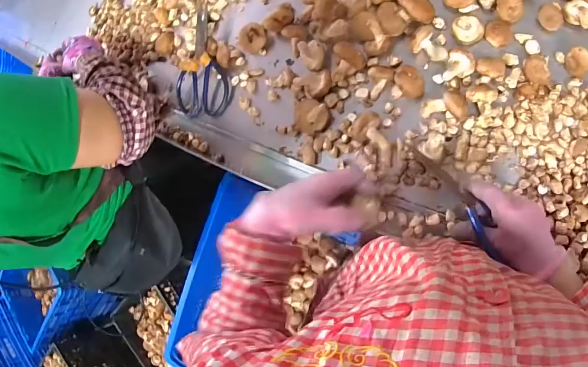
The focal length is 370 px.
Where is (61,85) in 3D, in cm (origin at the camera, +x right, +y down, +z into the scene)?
(-28.7, -10.6, 37.4)

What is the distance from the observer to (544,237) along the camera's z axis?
0.32 metres

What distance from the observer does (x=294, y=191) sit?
38.6cm

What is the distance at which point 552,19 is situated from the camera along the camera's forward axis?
0.39 metres

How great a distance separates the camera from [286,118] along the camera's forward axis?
574 mm

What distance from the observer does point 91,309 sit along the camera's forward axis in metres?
1.27

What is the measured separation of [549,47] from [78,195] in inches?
28.57

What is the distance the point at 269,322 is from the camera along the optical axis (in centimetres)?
40.2

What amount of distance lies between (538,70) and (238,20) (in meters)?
0.51

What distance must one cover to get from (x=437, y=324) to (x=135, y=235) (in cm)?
47.4

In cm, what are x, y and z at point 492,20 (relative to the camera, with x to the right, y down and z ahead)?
(28.9, -23.7, 44.9)

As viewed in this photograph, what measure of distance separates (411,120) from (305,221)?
0.24 metres

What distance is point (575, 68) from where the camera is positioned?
1.284ft

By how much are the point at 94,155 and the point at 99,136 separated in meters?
0.03

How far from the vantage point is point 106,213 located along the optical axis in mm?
538

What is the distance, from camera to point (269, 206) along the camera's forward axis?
1.268 feet

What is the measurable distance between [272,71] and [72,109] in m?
0.32

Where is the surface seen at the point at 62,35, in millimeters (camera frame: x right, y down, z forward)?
(-636, -361, 788)
